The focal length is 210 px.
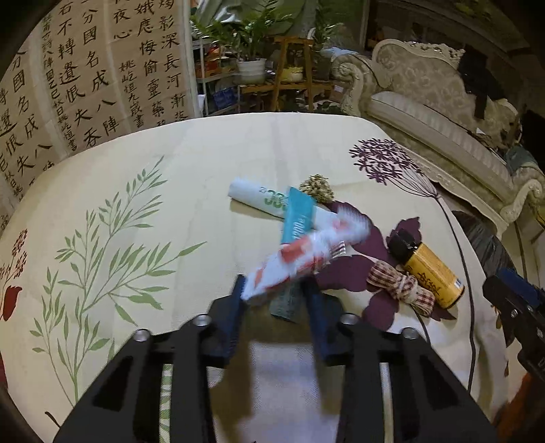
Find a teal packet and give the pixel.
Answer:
(300, 215)

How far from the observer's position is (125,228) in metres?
0.15

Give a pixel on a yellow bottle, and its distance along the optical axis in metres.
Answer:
(431,269), 0.112 metres

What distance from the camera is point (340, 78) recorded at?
1174 mm

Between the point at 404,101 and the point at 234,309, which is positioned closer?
the point at 234,309

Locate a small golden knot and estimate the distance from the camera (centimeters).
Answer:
[317,187], 16.6 centimeters

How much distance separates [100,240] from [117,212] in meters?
0.03

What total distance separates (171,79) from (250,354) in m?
0.98

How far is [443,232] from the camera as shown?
6.12 inches

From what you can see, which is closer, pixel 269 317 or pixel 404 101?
pixel 269 317

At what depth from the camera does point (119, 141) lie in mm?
264

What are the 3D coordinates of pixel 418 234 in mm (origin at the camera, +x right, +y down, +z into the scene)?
(128, 5, 155)

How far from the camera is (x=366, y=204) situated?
0.17m

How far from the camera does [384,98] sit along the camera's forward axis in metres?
1.07

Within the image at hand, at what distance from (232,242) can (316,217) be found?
0.07 m

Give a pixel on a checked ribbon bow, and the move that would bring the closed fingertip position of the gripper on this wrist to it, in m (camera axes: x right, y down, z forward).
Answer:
(402, 290), offset (0.082, 0.004, -0.019)

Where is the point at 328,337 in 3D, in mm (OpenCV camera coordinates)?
(20, 41, 70)

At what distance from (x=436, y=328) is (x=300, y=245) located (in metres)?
0.12

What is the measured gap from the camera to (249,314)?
0.378 ft

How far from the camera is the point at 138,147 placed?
243 mm

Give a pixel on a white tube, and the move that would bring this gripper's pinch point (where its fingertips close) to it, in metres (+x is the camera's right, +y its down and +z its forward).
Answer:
[255,196], offset (-0.014, -0.059, 0.026)

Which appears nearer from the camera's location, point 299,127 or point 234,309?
point 234,309
